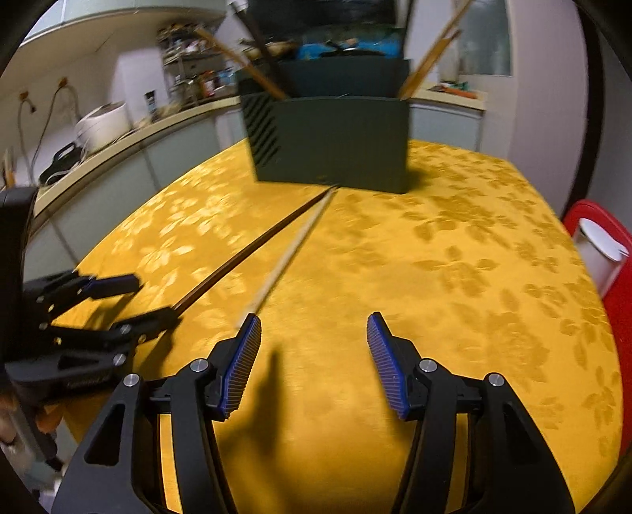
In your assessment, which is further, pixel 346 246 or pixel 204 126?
pixel 204 126

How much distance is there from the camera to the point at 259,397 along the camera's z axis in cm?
11.8

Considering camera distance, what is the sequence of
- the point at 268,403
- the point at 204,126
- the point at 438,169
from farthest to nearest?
the point at 204,126
the point at 438,169
the point at 268,403

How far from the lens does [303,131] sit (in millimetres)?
257

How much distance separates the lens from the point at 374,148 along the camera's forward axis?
0.803 feet

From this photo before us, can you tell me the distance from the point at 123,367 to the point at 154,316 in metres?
0.055

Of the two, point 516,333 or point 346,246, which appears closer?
point 516,333

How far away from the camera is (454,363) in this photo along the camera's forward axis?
0.393 ft

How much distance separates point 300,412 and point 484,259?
19.2 cm

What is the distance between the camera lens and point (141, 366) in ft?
0.425

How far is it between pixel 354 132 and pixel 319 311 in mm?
195

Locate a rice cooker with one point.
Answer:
(103,123)

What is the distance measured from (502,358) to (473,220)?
0.533 ft

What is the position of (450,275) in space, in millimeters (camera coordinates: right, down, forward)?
(108, 13, 172)

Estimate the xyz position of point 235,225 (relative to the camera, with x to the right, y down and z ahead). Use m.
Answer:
(-0.085, -0.036, 0.250)

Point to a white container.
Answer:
(600, 245)

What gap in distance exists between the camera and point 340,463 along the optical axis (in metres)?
0.087

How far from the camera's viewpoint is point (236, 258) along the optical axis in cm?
20.5

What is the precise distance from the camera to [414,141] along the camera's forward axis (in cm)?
45.0
